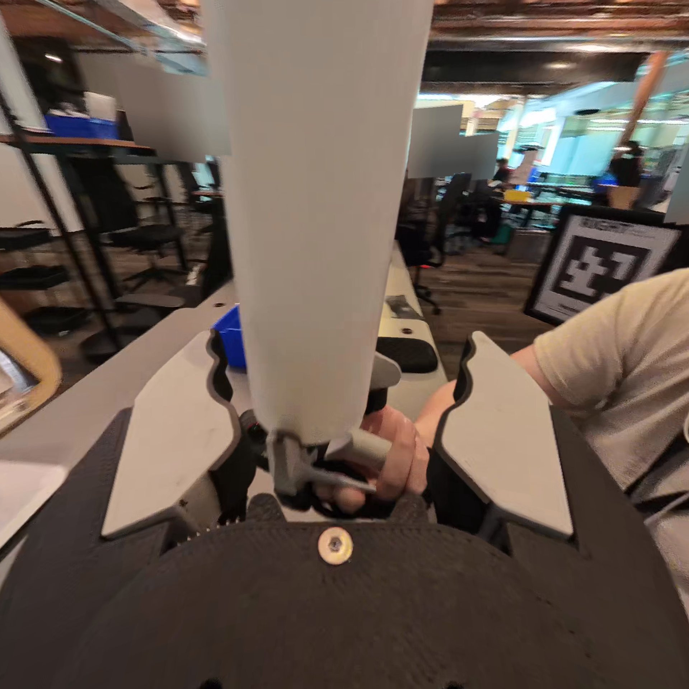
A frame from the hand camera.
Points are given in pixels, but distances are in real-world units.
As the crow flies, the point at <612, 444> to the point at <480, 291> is 294.0 cm.
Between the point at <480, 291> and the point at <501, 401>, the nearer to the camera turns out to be the point at <501, 401>.
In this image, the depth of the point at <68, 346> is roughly 196.9 cm.
